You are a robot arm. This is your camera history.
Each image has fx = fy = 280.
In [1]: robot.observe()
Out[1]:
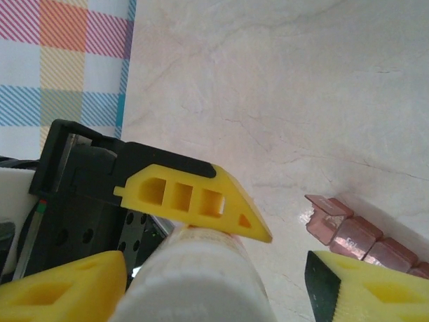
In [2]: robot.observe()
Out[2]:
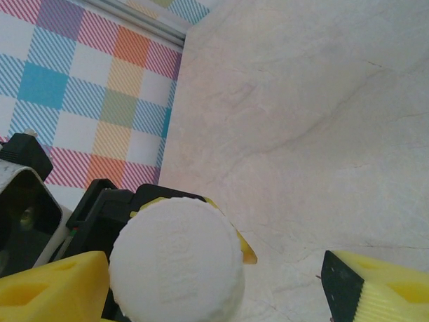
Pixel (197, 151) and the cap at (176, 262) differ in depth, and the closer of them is the cap at (176, 262).
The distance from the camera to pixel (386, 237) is 25.6 centimetres.
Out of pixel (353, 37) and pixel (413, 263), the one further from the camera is pixel (353, 37).
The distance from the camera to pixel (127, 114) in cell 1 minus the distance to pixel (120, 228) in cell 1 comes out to 49.2 centimetres.
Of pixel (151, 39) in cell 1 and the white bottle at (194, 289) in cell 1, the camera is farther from pixel (151, 39) in cell 1.
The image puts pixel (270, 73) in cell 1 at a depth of 32.0 centimetres.
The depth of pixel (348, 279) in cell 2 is 7.6 centimetres.
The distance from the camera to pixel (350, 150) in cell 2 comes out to 30.2 centimetres.
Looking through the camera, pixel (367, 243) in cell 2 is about 26.9 centimetres away.
